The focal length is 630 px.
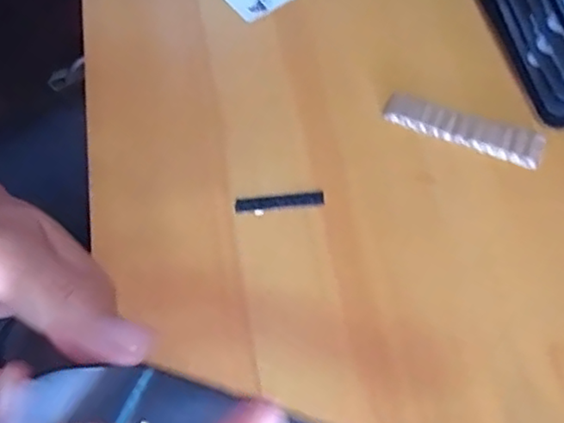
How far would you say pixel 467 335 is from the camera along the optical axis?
31.4cm

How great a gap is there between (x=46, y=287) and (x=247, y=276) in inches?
5.73

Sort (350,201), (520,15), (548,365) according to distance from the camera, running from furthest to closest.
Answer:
(520,15) → (350,201) → (548,365)

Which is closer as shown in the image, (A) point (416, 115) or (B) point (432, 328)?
(B) point (432, 328)

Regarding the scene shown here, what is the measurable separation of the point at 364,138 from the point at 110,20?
17.6 cm

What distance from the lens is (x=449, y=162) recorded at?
1.169ft

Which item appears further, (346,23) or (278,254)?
(346,23)

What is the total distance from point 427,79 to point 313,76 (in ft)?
0.227

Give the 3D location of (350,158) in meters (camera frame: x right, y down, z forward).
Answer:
(0.037, -0.029, 0.352)

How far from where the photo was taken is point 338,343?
31.4 centimetres

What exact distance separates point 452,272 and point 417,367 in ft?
0.170

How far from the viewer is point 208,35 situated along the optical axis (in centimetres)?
39.1

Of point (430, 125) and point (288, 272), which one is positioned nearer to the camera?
point (288, 272)

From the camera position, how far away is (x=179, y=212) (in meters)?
0.333

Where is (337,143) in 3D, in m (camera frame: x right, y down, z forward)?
(0.031, -0.039, 0.357)

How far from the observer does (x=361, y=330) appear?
31.5 cm

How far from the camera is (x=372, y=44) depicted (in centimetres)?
40.4

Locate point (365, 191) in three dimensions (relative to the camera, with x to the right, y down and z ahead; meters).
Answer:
(0.044, -0.011, 0.344)

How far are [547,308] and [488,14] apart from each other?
0.193 metres

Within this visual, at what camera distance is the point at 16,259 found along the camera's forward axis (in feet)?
0.630

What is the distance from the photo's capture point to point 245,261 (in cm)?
32.6

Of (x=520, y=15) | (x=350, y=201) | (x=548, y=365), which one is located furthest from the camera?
(x=520, y=15)
